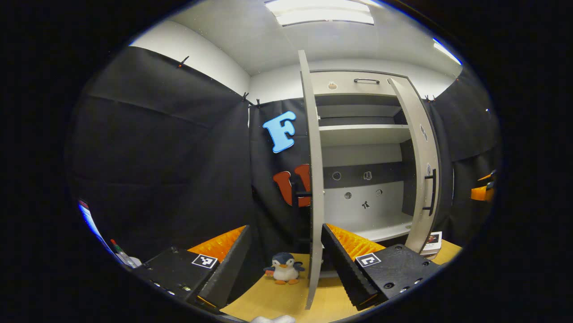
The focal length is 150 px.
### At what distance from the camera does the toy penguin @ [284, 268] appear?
approx. 528 mm

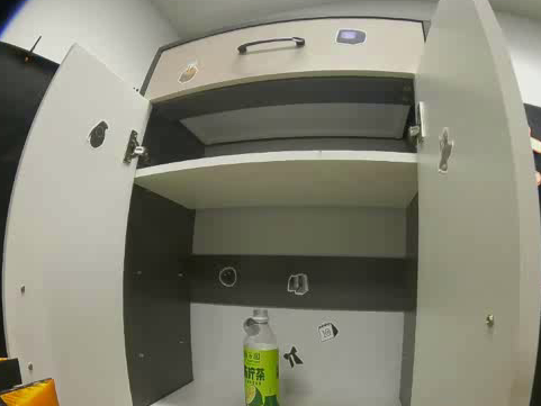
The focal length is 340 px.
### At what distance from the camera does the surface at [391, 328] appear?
approx. 569 mm

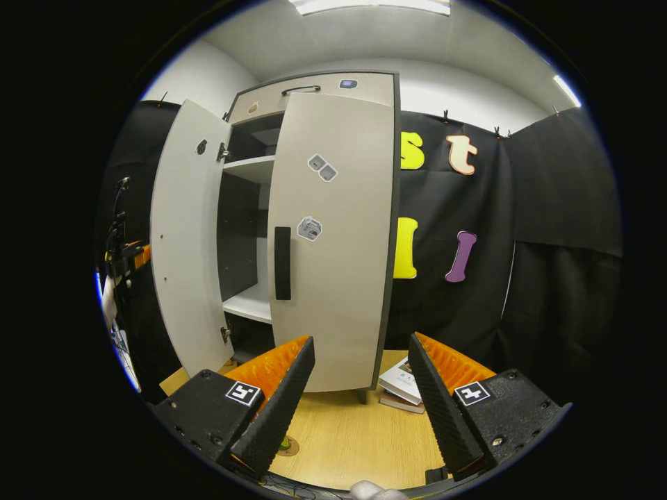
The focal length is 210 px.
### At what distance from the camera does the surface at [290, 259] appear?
approx. 387 mm

